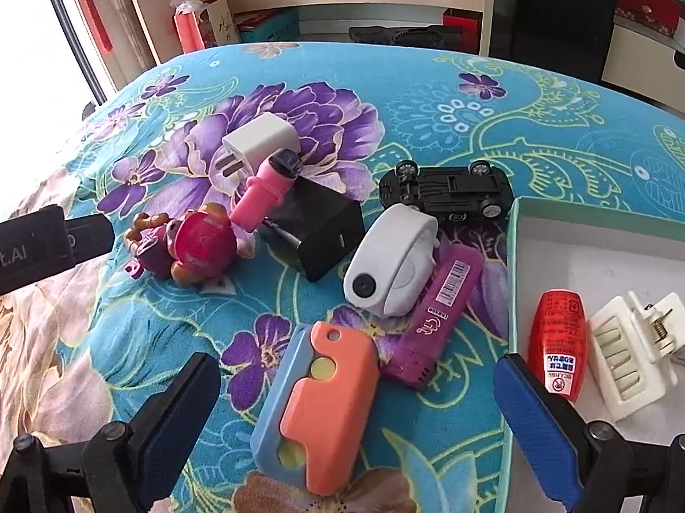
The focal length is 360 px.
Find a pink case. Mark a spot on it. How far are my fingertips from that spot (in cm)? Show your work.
Where the fingertips would meet: at (356, 356), depth: about 12.9 cm
Pink case: at (414, 358), depth: about 14.6 cm
Ahead = object depth - fingertip depth = 14.6 - 12.9 = 1.7 cm
Right of the fingertips: about 2.5 cm
Down from the fingertips: about 0.6 cm
Straight-line distance = sqrt(ahead^2 + right^2 + down^2) = sqrt(1.7^2 + 2.5^2 + 0.6^2) = 3.1 cm
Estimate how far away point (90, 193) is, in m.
0.247
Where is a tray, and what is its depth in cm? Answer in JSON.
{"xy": [659, 264], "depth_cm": 16.4}
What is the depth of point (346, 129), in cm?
26.0
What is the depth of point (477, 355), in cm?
15.4
